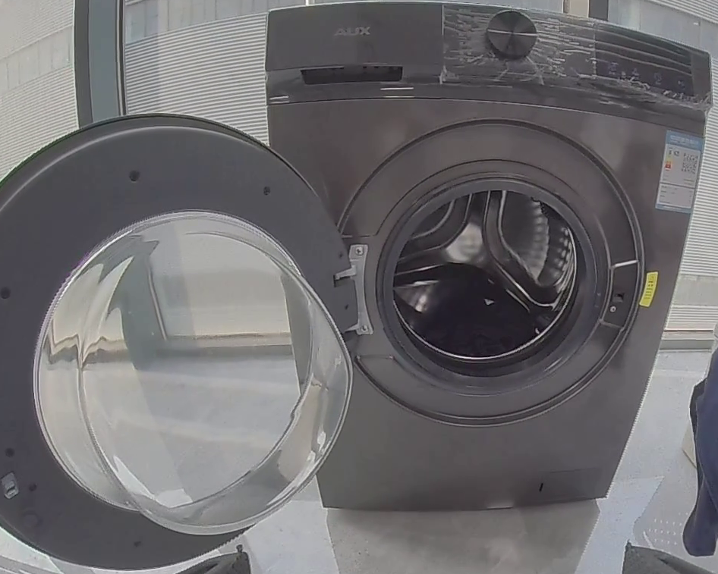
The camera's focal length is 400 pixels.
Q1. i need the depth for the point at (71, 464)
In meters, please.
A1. Looks like 0.28 m.

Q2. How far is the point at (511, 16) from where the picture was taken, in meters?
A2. The depth is 0.40 m.

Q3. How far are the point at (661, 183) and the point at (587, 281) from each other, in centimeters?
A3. Around 18 cm.

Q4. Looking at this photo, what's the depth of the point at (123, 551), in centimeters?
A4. Somewhere near 31 cm.

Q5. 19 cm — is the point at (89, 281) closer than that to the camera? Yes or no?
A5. No.

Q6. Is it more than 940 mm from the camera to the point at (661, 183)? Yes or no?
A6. No.

